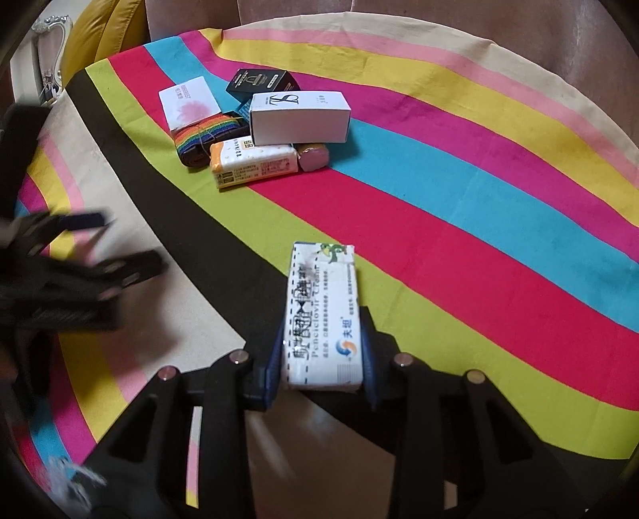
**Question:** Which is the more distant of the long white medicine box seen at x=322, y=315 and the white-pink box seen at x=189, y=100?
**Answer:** The white-pink box is further.

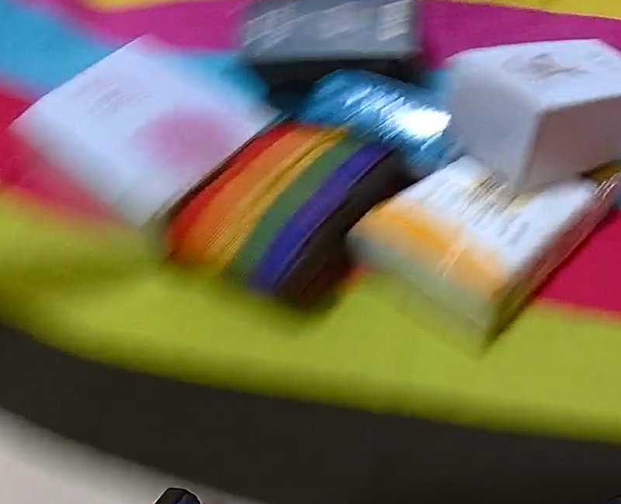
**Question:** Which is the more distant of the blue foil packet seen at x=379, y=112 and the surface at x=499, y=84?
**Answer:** The blue foil packet seen at x=379, y=112 is further.

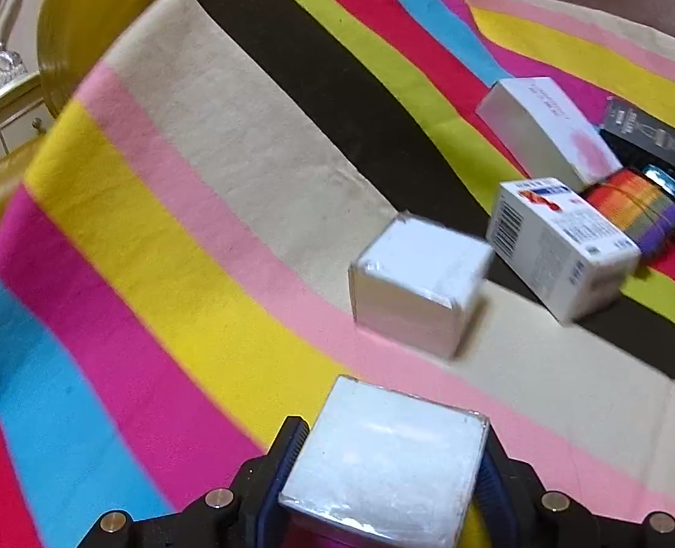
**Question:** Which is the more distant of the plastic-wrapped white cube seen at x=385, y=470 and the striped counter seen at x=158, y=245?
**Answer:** The striped counter is further.

